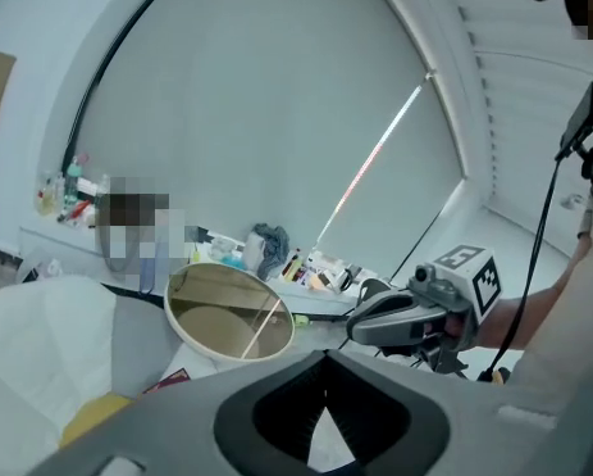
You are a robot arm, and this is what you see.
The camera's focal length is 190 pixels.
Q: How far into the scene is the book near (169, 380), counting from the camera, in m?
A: Roughly 0.484m from the viewpoint.
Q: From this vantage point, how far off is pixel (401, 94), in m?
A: I'd estimate 1.295m.
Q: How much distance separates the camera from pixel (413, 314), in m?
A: Maybe 0.175m.
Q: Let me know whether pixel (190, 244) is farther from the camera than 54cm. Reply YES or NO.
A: YES
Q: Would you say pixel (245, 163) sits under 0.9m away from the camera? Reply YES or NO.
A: NO
